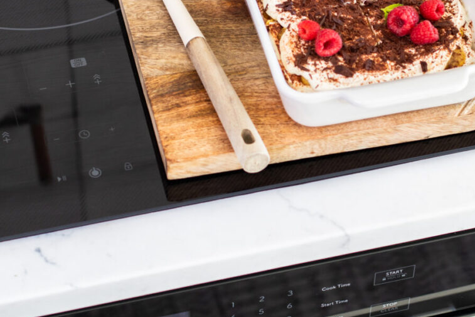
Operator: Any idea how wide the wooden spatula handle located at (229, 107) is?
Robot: 0.02 m, roughly.
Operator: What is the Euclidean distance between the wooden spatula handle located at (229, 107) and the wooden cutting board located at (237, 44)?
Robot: 0.10 m or so.
